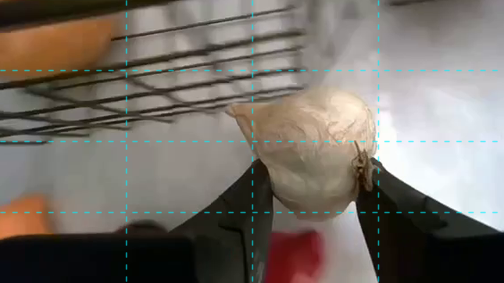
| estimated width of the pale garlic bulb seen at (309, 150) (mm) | 39 |
